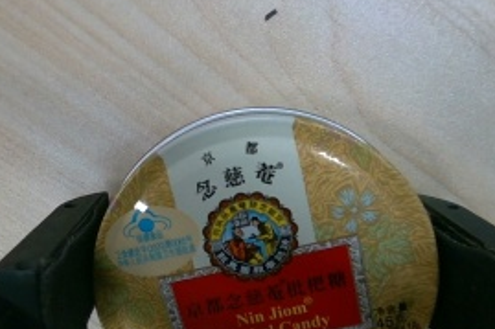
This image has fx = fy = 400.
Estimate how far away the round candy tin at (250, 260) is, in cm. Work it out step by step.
Real span ≈ 6.1 cm
Edges: (96, 260), (435, 260)
Span in the image = 435 - 96 = 339 px
Depth = focal length × real span / span in the image = 400 × 6.1 / 339 = 7.2 cm
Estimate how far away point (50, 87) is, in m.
0.10
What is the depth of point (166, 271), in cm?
7.2
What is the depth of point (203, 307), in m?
0.07
